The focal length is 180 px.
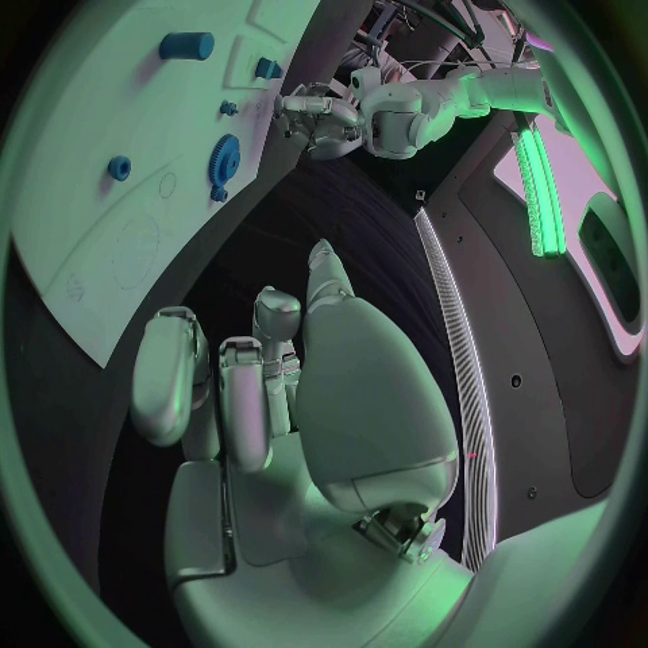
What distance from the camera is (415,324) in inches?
54.98

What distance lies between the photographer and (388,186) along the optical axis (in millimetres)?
2431

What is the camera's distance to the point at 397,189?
2.461 m

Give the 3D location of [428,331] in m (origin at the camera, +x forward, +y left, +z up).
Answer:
(1.507, -1.017, -0.060)

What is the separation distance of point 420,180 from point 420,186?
0.317 ft

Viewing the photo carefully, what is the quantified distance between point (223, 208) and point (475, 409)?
2.081 meters

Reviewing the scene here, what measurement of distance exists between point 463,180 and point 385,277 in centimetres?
232.7

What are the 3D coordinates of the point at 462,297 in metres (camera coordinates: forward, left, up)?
(1.699, -1.649, 0.237)

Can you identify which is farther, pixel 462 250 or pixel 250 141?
pixel 462 250

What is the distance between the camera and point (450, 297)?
1855mm

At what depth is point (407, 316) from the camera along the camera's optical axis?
1363mm

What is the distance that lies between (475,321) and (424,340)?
76.3 cm

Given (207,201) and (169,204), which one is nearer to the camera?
(169,204)

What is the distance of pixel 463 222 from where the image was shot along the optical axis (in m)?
1.840

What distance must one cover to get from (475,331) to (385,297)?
1178 mm

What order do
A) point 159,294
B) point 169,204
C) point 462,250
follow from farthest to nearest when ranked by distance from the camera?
point 462,250
point 159,294
point 169,204

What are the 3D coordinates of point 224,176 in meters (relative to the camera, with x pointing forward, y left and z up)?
(0.201, 0.132, 0.165)

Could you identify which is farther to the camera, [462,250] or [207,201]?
[462,250]

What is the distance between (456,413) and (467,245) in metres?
1.624

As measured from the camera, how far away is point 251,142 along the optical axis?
0.242 m

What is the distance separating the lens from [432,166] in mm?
2220

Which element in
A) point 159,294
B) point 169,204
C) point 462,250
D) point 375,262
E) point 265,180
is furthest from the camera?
point 462,250

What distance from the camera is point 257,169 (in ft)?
1.085
